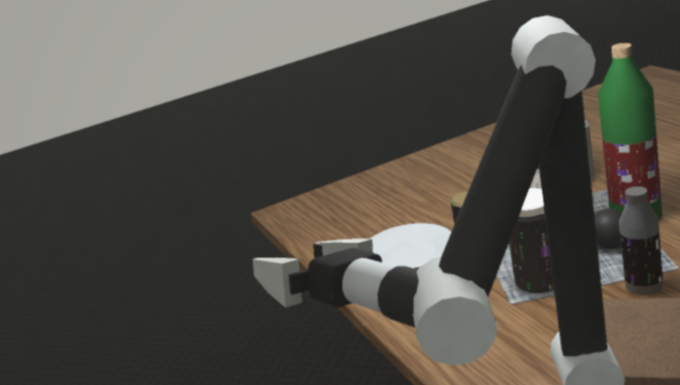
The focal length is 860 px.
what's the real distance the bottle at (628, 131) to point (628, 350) 43.6 centimeters
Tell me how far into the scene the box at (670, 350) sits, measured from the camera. 110.4 centimeters
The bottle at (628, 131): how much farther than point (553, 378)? 24.9 centimeters
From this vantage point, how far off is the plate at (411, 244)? 159.8 centimeters
